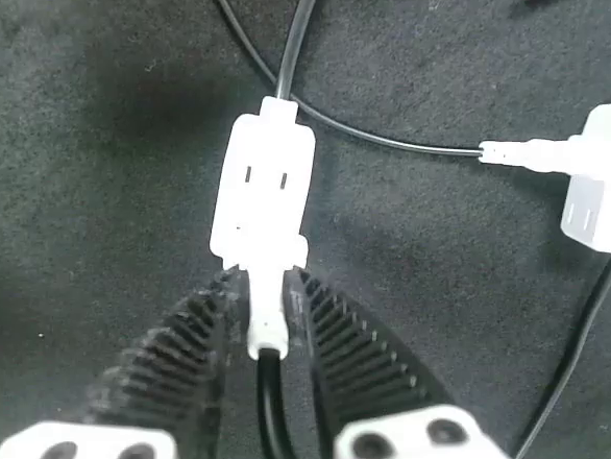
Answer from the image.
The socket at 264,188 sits 14.2 cm from the camera.
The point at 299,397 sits 21.0 cm from the camera.
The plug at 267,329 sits 13.0 cm from the camera.
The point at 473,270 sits 19.3 cm from the camera.
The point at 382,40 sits 16.1 cm from the camera.
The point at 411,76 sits 16.6 cm from the camera.
